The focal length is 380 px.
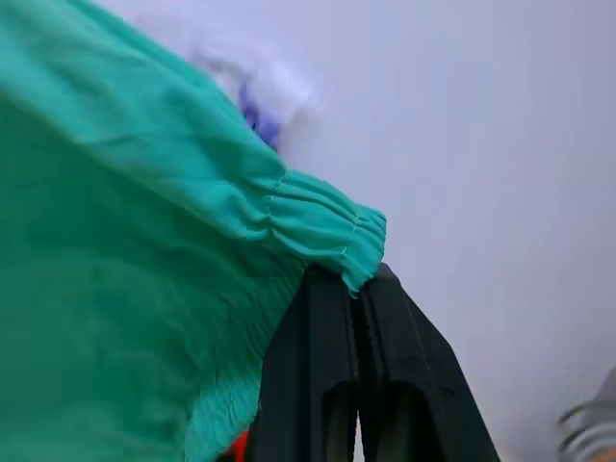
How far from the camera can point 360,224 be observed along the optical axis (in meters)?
0.083

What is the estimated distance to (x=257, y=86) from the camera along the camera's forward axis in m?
0.460

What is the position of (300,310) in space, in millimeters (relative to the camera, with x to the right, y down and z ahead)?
(-1, 15, 73)

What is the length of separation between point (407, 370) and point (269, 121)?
45.4cm

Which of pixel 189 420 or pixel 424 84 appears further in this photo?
pixel 424 84

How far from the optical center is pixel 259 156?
0.087m

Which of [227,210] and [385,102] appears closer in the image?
[227,210]

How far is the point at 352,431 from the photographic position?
67mm

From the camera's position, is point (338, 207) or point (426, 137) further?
point (426, 137)

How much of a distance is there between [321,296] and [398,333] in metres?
0.016

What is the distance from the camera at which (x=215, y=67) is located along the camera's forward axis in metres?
0.443

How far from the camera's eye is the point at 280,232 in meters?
0.087

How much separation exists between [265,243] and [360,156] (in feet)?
1.470

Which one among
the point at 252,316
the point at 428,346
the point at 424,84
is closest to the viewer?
the point at 428,346

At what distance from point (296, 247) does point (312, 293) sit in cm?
1.4

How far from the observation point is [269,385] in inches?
2.45

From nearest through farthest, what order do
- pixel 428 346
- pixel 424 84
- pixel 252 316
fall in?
pixel 428 346, pixel 252 316, pixel 424 84

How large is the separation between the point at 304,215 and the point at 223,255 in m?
0.030

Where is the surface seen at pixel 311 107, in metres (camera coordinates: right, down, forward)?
(0.009, -0.161, 0.493)

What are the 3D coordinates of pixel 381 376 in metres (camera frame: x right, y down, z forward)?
(0.013, 0.024, 0.063)

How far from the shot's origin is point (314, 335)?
0.220 feet

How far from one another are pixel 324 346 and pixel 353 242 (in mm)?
24

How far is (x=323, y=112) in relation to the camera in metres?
0.497
